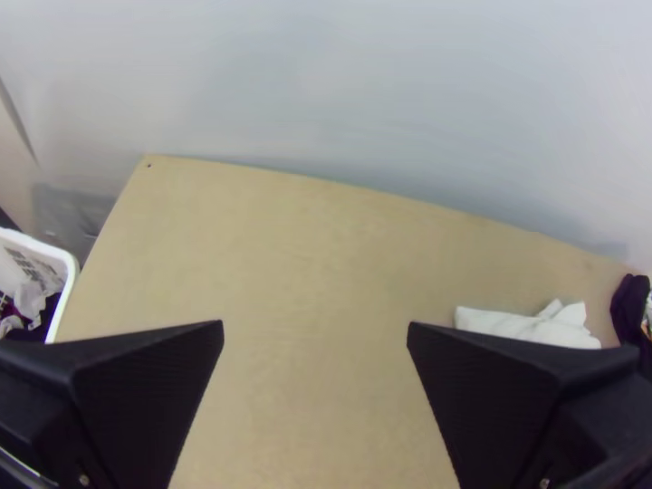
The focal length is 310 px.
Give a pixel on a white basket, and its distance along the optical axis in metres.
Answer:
(66, 263), 0.360 metres

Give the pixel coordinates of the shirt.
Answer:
(526, 325)

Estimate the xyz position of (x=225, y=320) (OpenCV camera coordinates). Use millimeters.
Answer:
(-122, 92, 358)

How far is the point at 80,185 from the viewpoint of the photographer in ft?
1.865

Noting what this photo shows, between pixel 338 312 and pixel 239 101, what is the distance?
1.048 feet

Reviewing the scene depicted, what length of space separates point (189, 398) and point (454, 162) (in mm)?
485

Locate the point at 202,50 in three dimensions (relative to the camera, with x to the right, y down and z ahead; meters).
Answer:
(-0.157, -0.253, 0.325)

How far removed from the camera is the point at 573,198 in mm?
470

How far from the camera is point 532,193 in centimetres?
48.2

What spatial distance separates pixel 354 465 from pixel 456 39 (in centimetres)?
50.8

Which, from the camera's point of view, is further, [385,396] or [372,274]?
[372,274]

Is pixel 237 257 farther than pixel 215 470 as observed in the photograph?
Yes

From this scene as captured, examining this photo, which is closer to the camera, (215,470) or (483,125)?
(215,470)

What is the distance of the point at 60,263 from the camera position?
0.372 metres

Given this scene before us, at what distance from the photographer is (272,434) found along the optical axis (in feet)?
0.974

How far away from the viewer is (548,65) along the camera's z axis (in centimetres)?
28.1

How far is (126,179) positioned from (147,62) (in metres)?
0.297

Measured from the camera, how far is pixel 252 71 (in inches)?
14.05

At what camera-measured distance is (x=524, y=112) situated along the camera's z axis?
0.353 m
